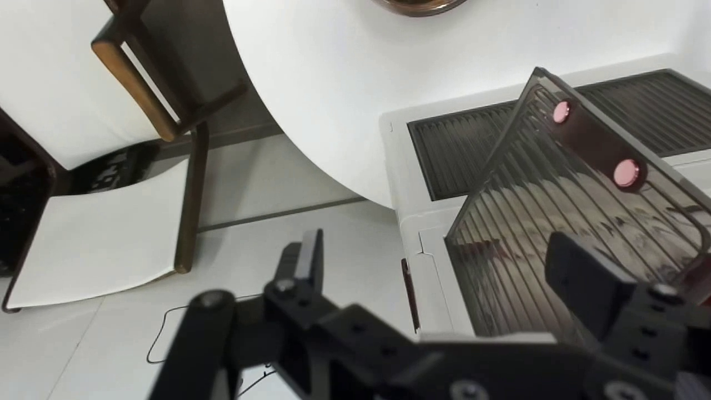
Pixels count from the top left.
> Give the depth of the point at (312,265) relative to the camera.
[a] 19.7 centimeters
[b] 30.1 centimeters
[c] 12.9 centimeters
c
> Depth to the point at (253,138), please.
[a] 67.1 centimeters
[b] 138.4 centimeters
b
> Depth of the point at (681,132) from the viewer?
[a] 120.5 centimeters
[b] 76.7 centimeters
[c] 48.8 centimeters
c
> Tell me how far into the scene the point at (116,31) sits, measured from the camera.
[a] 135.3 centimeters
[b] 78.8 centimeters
b
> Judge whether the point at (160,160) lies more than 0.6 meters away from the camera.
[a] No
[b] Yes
b
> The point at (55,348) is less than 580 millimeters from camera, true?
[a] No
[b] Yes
a
